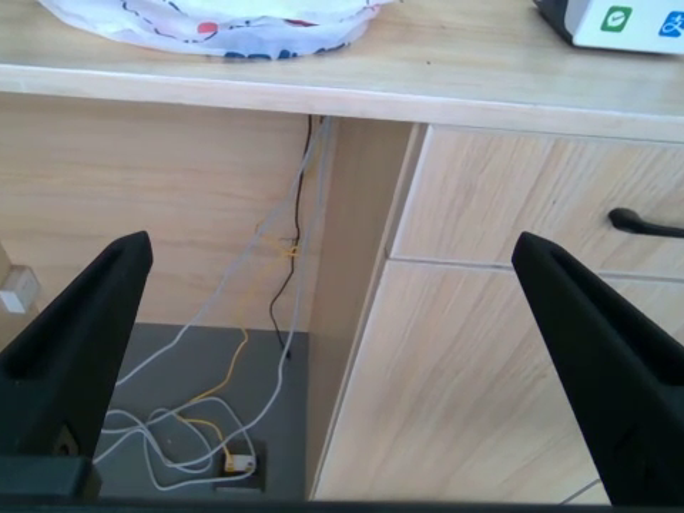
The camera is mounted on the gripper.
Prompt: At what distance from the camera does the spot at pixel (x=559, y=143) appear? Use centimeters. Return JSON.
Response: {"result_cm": 34}

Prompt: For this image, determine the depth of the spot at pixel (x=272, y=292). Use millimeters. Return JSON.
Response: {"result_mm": 1197}

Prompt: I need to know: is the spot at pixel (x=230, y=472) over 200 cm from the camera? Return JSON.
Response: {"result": false}

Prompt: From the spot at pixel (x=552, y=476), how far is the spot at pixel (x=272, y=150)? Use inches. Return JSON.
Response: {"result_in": 29}

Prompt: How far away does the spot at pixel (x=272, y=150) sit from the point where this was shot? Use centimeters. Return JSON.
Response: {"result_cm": 90}

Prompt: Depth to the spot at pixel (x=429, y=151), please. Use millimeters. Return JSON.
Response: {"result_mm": 336}

